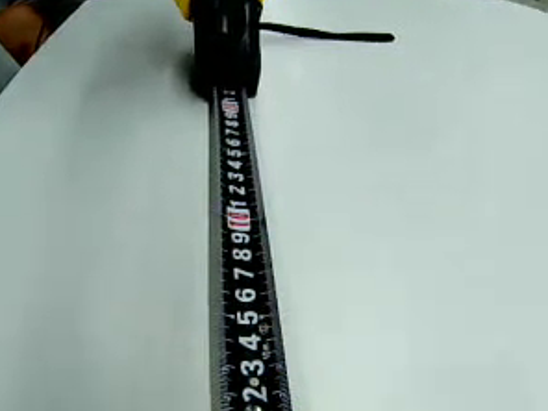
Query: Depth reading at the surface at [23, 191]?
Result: 209mm
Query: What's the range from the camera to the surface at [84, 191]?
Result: 207mm
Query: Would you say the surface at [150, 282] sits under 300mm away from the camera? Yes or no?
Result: yes
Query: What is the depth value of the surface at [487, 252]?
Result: 182mm
